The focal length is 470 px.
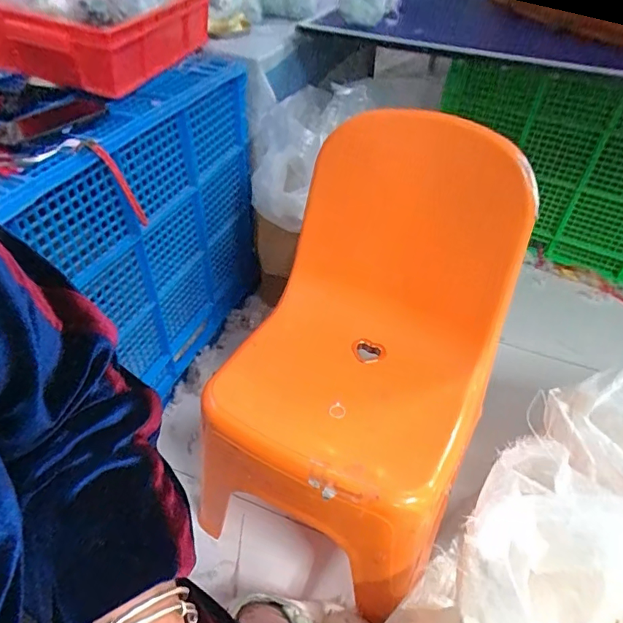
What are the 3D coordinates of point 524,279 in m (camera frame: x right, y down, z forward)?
(0.605, -0.088, 1.355)

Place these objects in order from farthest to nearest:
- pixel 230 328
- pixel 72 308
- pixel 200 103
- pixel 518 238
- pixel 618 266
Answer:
pixel 618 266, pixel 230 328, pixel 200 103, pixel 518 238, pixel 72 308

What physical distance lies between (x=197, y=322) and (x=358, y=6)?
2.054ft

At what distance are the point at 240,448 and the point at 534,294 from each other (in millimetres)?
1107

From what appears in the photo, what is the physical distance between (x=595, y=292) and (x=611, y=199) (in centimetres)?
24.8

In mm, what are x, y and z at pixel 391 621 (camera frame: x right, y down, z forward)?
(109, 422, 618)

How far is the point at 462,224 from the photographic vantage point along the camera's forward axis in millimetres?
567

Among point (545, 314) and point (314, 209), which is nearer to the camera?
point (314, 209)

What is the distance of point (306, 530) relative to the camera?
0.775 m

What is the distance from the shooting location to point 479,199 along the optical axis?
53.2cm

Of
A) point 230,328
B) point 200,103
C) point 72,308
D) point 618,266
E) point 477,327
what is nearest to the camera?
point 72,308

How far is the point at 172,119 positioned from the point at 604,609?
0.845 metres

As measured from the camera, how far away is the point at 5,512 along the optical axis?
0.847 ft

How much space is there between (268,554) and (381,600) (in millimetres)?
201

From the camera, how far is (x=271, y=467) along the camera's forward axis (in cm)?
54.4

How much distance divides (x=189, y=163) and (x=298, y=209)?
7.96 inches

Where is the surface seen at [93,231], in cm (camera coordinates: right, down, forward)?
(-30.7, -11.1, 66.4)

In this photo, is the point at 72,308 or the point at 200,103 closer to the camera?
the point at 72,308

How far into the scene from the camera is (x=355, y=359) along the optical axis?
2.308 feet

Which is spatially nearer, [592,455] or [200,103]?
[592,455]

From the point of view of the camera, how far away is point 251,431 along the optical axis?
0.554 m

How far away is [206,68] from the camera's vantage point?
0.819m

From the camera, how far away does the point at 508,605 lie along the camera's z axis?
444 mm
